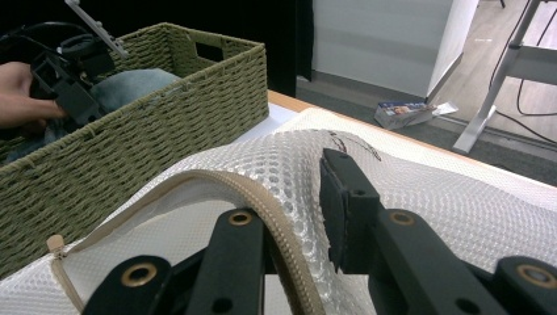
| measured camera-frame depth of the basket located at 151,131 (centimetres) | 31 |
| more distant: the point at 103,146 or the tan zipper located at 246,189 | point at 103,146 |
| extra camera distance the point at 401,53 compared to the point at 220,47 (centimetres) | 96 |
